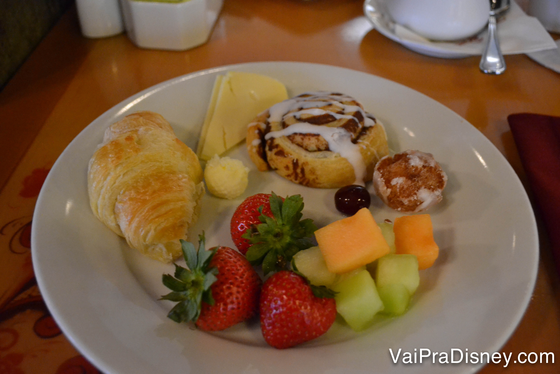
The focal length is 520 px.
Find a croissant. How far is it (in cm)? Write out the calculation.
Location: (145, 184)
Endpoints: (127, 116), (167, 262)
Size in the image = sqrt((167 - 127)**2 + (262 - 116)**2) = 151 px
True size ~ 8.7 cm
Depth = focal length * true size / size in the image = 520 * 8.7 / 151 = 30.0 cm
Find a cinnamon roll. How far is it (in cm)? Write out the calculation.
Location: (317, 141)
Endpoints: (247, 136), (387, 145)
Size in the image = sqrt((387 - 247)**2 + (145 - 136)**2) = 140 px
True size ~ 9.3 cm
Depth = focal length * true size / size in the image = 520 * 9.3 / 140 = 34.5 cm
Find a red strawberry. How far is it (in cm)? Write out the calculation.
Location: (213, 287)
Endpoints: (163, 283), (260, 291)
Size in the image = sqrt((260 - 163)**2 + (291 - 283)**2) = 97 px
True size ~ 4.6 cm
Depth = focal length * true size / size in the image = 520 * 4.6 / 97 = 24.7 cm
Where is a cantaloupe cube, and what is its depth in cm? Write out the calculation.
Location: (352, 242)
Endpoints: (321, 252), (381, 232)
Size in the image = sqrt((381 - 321)**2 + (252 - 232)**2) = 63 px
True size ~ 3.2 cm
Depth = focal length * true size / size in the image = 520 * 3.2 / 63 = 26.4 cm
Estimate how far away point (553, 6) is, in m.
0.48
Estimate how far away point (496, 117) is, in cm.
39.4
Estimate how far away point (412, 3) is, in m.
0.43
